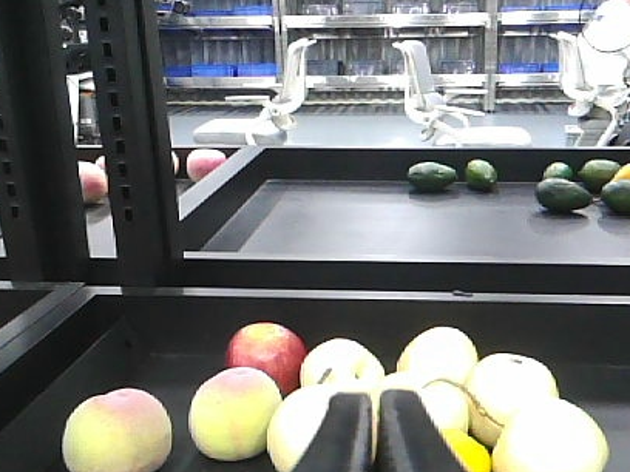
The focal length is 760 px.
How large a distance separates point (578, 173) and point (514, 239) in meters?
0.388

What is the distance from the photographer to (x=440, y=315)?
772mm

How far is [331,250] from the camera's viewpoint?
3.723ft

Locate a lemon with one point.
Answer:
(468,454)

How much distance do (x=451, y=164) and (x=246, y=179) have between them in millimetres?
416

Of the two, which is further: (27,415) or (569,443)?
(27,415)

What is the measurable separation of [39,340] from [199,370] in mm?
157

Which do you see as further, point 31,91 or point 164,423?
point 31,91

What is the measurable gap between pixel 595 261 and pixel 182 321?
18.21 inches

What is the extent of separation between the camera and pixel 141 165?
2.687 feet

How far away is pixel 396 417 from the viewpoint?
0.344 feet

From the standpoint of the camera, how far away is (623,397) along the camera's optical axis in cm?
70.0

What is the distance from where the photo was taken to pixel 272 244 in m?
1.166

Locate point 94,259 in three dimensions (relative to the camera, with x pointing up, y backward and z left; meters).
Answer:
(-0.029, -0.938, 0.263)

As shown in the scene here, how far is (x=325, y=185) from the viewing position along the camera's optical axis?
152.6 centimetres

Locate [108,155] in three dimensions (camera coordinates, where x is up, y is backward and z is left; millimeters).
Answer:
(84, -814, 213)

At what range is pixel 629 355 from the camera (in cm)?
75.6

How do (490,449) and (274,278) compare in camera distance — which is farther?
(274,278)
